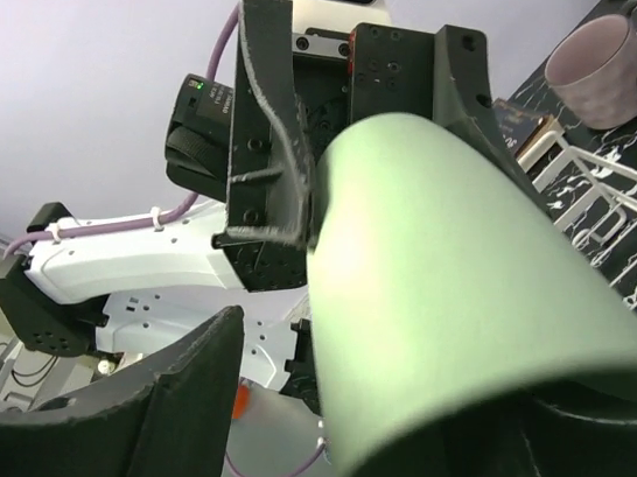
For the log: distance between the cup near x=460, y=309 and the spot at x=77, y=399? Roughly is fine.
0.07 meters
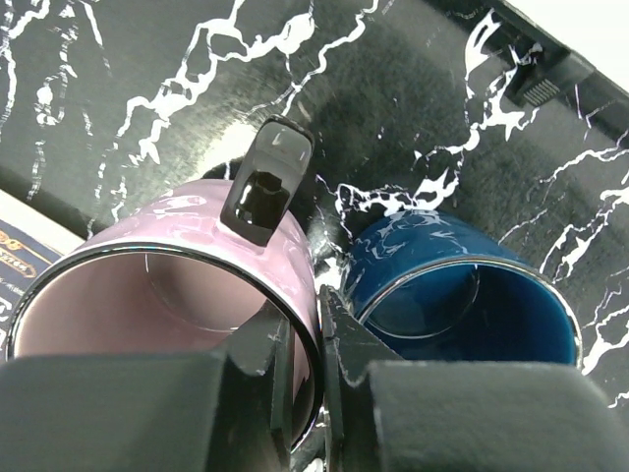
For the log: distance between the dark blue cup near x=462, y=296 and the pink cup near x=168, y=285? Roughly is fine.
0.16 meters
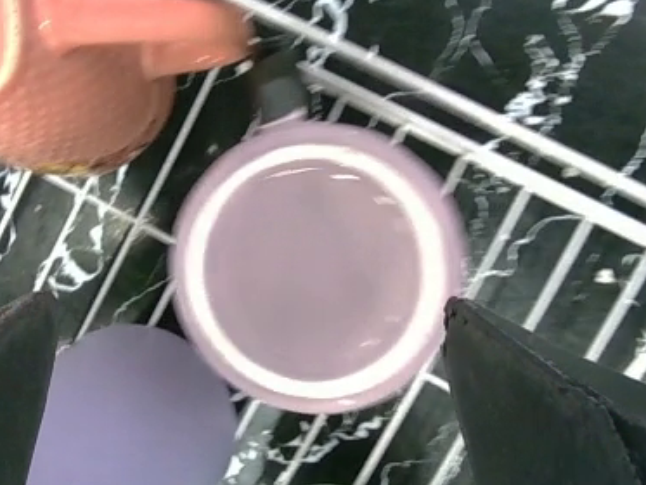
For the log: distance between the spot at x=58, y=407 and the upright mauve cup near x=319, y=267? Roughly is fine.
0.10 meters
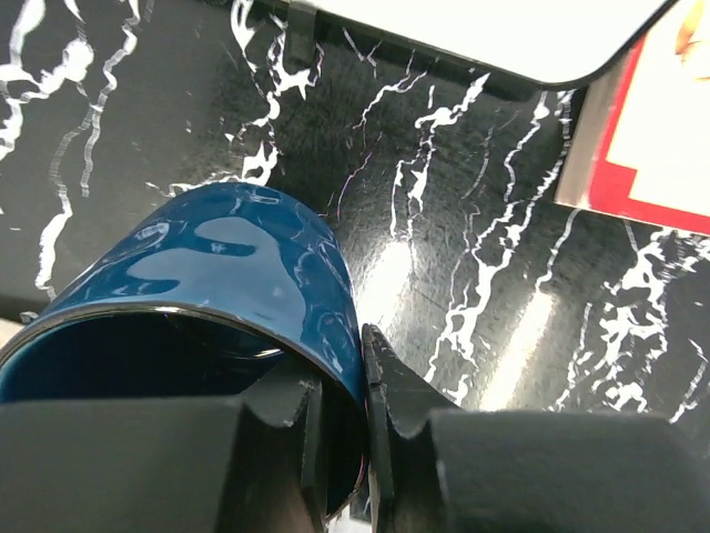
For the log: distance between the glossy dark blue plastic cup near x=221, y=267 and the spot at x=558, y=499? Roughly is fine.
0.08 meters
